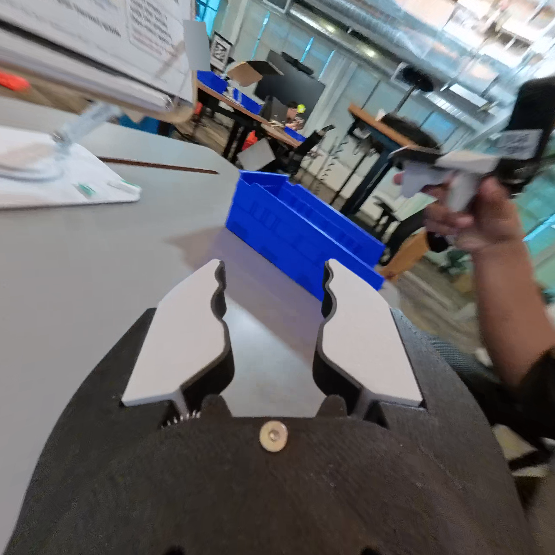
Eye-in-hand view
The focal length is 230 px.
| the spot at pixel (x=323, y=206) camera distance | 534 millimetres |
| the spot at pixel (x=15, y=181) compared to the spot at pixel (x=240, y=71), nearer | The spot at pixel (x=15, y=181) |
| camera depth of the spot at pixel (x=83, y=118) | 298 millimetres |
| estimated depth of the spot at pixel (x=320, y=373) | 74 millimetres |
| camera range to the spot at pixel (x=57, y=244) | 228 millimetres |
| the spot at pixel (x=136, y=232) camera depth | 299 millimetres |
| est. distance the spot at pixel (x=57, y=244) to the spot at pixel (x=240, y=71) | 2740 millimetres |
